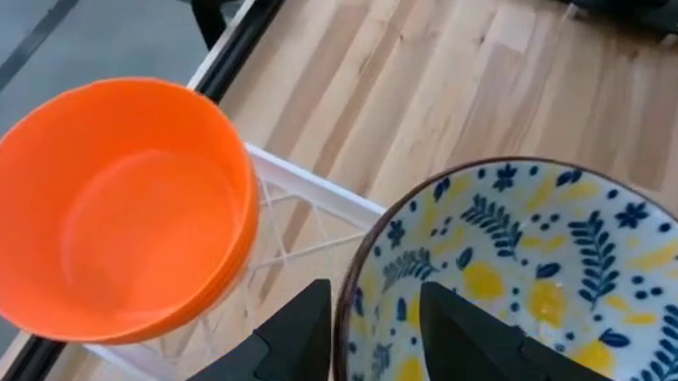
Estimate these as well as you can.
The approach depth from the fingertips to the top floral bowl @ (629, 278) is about 0.05 m.
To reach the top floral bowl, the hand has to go right.
